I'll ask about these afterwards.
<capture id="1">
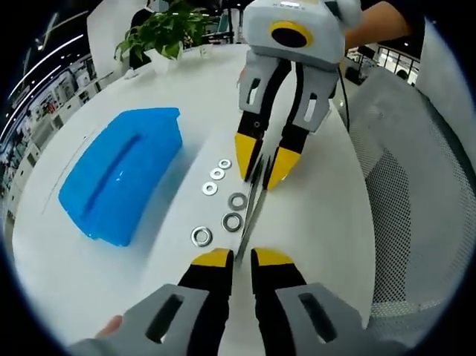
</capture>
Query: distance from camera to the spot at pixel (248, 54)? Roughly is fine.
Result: 0.11 metres
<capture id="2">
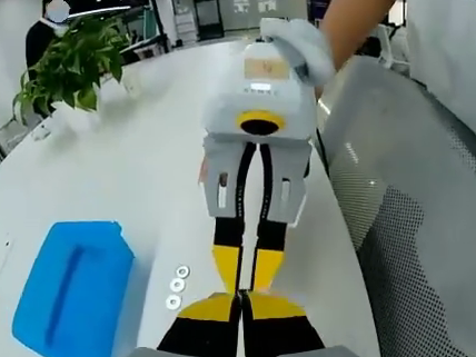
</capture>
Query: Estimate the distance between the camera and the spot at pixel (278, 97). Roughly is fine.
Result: 0.12 metres
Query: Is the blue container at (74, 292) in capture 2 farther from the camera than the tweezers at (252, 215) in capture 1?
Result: yes
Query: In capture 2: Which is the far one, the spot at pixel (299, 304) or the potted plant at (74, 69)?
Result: the potted plant at (74, 69)
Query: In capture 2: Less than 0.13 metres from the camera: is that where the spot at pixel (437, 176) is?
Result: no
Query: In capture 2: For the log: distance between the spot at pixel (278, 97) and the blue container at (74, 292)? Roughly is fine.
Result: 0.31 metres
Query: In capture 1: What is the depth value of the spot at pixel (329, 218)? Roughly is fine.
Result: 0.14 metres
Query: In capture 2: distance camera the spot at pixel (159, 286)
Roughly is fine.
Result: 0.22 metres
